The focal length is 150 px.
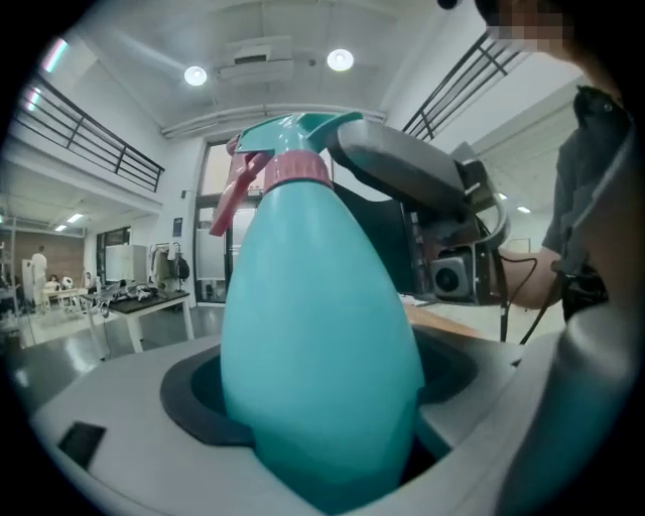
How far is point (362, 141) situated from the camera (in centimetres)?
6.2

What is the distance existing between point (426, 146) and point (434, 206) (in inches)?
1.34

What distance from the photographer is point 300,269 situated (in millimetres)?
44

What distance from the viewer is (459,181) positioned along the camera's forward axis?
0.065 metres

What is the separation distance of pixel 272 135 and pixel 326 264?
110 mm

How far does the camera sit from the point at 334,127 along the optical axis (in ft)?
0.263

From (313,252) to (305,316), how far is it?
0.76 inches

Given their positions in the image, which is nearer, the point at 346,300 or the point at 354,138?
the point at 346,300

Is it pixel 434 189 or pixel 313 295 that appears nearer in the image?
pixel 313 295

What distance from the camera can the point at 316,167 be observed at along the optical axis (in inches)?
2.72

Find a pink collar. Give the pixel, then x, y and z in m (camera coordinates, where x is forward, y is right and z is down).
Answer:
[297,170], at (0.066, -0.012, -0.040)

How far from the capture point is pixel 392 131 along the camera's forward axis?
0.062 metres

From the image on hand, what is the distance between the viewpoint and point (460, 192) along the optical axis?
0.210ft

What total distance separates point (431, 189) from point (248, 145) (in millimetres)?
128

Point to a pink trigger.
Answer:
(231, 201)

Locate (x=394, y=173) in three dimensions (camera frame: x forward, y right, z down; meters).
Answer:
(0.065, 0.034, -0.040)

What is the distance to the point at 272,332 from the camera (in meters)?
0.039

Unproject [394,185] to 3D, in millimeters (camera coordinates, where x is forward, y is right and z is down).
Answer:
(71, 36, -36)

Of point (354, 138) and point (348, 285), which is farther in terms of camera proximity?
point (354, 138)
